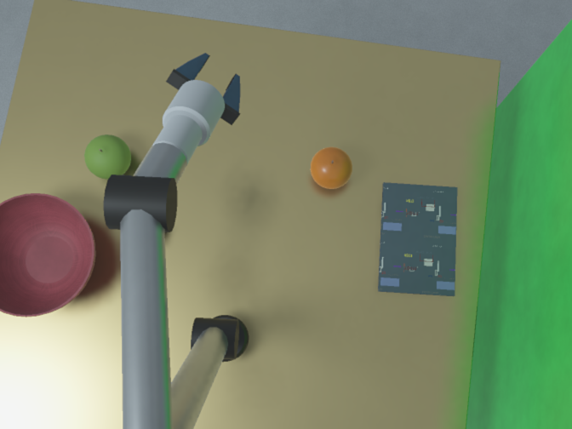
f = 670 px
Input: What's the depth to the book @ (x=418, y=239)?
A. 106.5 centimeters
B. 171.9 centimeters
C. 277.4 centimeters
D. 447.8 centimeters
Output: A
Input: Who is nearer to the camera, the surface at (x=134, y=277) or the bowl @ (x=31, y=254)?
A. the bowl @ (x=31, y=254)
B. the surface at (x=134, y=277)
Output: B
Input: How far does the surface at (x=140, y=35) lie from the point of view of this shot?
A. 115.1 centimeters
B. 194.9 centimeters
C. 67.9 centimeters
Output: A
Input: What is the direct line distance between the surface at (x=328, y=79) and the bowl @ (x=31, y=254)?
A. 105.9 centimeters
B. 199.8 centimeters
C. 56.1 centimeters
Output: C
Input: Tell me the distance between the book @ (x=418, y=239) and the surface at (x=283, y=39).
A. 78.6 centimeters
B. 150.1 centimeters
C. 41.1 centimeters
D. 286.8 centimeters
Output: C
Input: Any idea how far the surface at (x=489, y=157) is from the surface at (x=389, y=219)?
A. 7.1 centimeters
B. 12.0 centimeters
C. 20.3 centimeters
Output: C
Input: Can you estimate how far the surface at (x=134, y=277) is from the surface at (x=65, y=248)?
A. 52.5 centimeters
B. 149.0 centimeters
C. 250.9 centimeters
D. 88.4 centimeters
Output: A
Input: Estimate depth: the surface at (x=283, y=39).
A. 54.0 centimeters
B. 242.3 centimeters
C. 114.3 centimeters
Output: C
